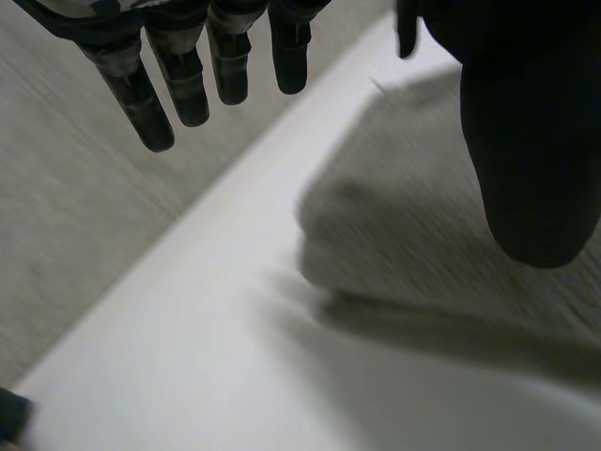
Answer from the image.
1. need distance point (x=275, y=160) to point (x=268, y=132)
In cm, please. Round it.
19 cm
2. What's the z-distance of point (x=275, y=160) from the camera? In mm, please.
536 mm
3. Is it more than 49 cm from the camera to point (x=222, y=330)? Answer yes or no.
No
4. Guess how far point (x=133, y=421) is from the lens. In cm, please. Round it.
28 cm
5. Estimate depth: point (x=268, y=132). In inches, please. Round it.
28 in
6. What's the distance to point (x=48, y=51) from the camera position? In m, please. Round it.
0.53 m
